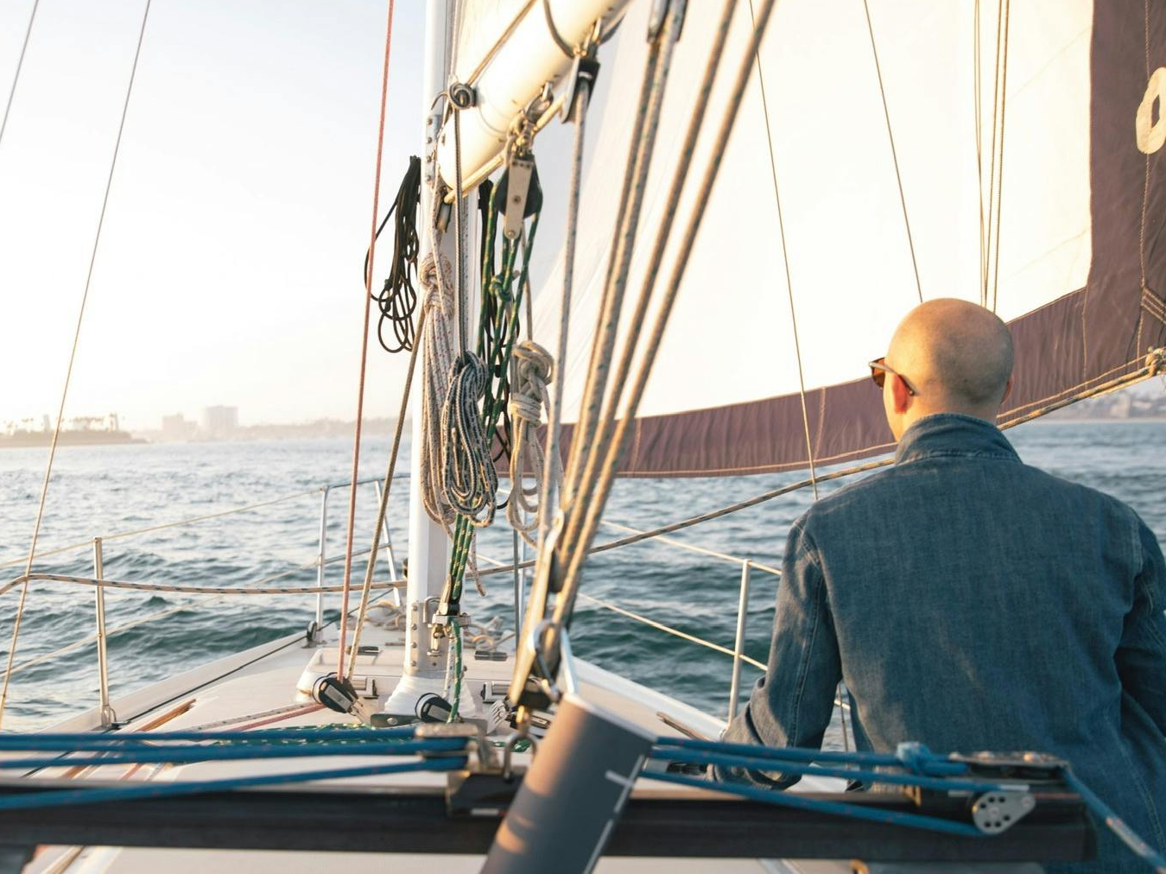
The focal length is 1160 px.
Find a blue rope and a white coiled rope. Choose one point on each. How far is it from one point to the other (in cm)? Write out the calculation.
Blue rope: pixel (193, 757), depth ≈ 104.6 cm
White coiled rope: pixel (452, 413), depth ≈ 194.3 cm
Offset in the image plane ≈ 49.4 cm
Depth offset = 194.3 − 104.6 = 89.7 cm
Distance = √(offset in the image plane² + depth offset²) = √(49.4² + 89.7²) = 102.4 cm
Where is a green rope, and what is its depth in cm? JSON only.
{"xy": [495, 395], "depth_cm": 197.6}
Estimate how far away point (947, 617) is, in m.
1.166
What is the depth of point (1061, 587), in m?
1.144
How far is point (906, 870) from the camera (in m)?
1.032
